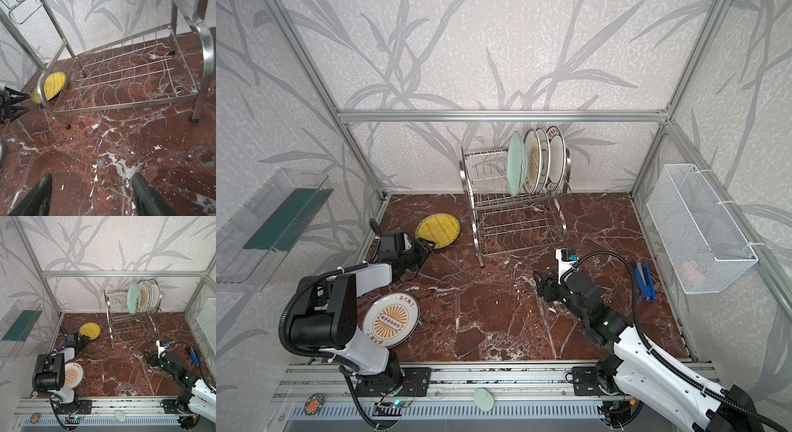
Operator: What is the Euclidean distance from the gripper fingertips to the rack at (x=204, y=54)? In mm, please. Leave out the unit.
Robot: 210
